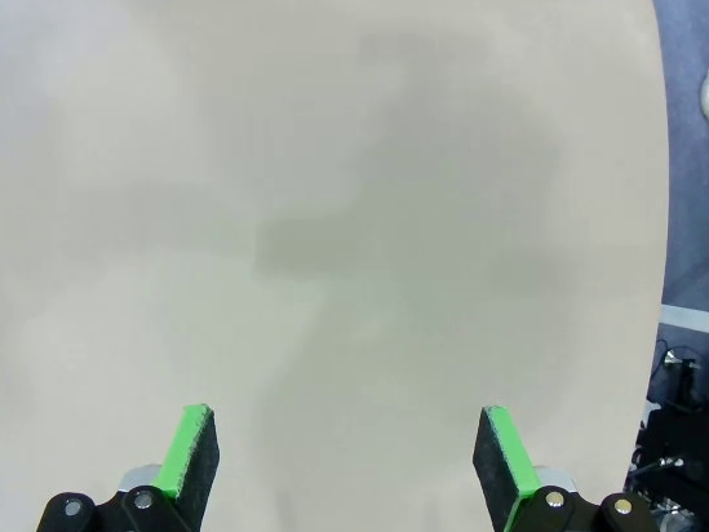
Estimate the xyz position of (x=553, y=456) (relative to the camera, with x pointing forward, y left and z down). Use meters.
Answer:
(0.306, -0.148, 0.140)

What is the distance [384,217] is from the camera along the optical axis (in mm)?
278

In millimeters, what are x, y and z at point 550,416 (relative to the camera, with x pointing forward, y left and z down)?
(303, -141, 106)

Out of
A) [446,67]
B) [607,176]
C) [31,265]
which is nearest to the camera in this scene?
[31,265]

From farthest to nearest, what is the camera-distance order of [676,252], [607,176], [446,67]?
[676,252] → [607,176] → [446,67]

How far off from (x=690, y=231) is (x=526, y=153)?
1488mm

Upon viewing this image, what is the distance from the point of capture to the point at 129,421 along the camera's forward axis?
0.255 m

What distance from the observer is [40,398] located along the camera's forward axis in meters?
0.245

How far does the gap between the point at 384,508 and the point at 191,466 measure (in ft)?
0.730

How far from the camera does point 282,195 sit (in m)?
0.268

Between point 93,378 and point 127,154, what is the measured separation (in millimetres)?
138

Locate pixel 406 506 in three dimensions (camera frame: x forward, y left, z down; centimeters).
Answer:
(28.6, -3.5, 16.2)

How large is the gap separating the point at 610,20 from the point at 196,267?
14.43 inches

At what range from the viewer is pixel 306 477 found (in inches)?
10.79

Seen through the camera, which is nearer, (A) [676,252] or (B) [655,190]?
(B) [655,190]

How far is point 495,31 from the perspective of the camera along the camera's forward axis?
0.947ft

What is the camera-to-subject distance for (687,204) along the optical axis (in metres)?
1.335

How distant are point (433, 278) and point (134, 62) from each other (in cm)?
23.2

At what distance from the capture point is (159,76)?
25.5 centimetres

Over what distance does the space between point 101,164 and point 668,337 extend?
5.372ft

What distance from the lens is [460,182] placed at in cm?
28.5

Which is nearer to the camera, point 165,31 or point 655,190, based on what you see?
point 165,31

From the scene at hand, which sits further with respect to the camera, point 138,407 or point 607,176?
point 607,176
